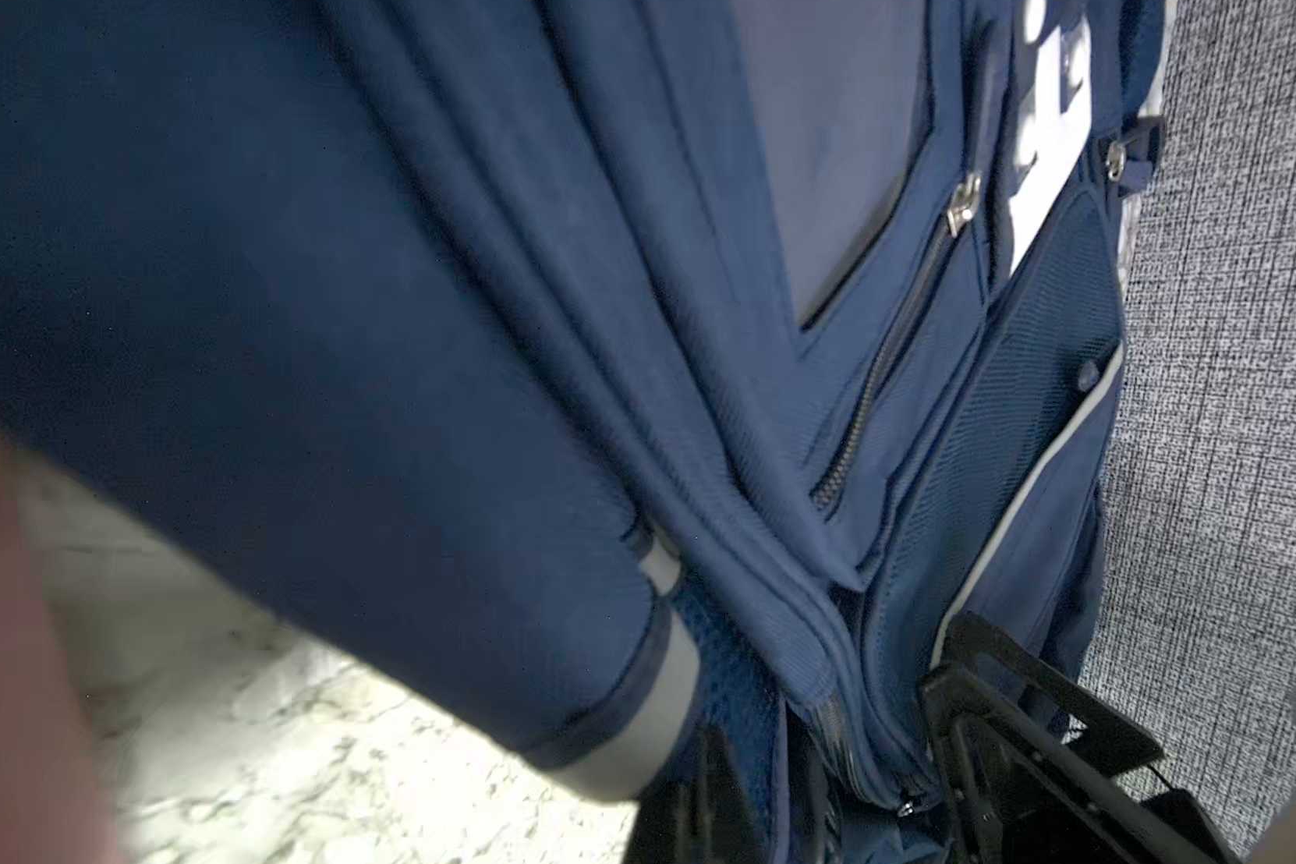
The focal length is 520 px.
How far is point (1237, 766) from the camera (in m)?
0.477
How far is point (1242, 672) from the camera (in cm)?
46.5
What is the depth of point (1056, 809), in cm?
14.1
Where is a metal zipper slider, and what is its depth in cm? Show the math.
Position in the image: (964, 199)
Edge pixels: (951, 236), (976, 172)
Size in pixels = √((976 − 951)² + (236 − 172)²) = 69 px
Actual size ≈ 1.8 cm
Distance from the camera = focal length × actual size / size in pixels = 520 × 1.8 / 69 = 13.6 cm
